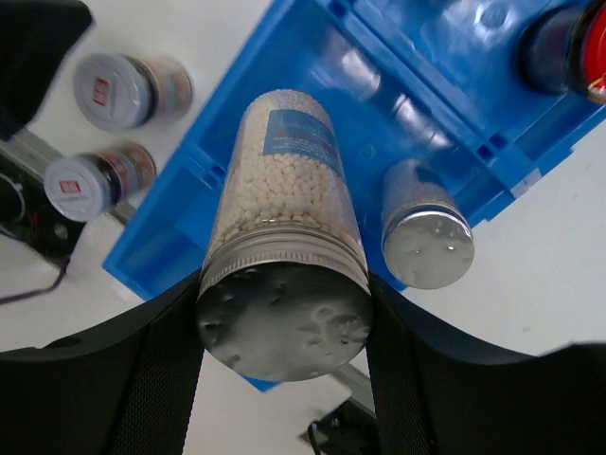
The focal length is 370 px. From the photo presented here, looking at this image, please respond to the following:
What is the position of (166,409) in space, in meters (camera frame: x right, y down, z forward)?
(-0.037, 0.047, 0.098)

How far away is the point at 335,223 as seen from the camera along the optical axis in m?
0.128

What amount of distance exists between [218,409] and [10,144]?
45.1 centimetres

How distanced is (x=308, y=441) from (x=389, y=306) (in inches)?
20.83

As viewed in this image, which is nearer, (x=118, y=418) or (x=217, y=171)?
(x=118, y=418)

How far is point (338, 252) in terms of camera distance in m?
0.115

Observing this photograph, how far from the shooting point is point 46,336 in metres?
0.568

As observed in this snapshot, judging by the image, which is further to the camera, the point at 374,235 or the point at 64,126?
the point at 64,126

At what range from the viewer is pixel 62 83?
1.331ft

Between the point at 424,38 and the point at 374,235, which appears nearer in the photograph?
the point at 424,38

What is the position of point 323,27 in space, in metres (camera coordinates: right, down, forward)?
(0.017, -0.179, 0.319)

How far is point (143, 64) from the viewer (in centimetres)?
30.9

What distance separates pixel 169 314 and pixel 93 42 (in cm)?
40.1

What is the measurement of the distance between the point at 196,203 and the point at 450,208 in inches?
11.21

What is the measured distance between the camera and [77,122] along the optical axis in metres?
0.421

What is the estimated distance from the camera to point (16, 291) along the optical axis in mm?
538

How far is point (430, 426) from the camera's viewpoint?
70mm
